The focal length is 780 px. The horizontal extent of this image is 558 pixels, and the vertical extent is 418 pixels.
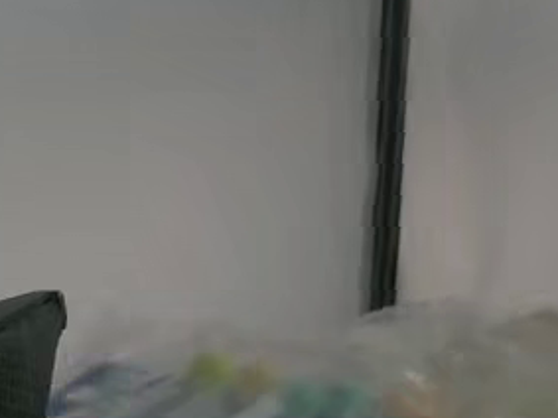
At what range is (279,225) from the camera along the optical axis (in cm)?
83.4

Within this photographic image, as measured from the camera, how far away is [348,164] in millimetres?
883

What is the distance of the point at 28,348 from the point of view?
0.090m

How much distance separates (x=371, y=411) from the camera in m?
0.485

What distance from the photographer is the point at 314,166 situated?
0.849m

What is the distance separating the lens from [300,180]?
0.841 m

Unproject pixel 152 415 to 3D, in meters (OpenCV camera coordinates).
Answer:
(-0.077, 0.125, 0.466)

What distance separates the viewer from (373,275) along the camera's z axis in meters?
0.991

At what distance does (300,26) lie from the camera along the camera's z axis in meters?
0.805

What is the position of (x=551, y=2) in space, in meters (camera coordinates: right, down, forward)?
(0.293, -0.221, 0.867)

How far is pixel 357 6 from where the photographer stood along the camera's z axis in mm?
845

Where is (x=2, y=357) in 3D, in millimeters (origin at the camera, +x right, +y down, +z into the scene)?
(-29, 16, 81)
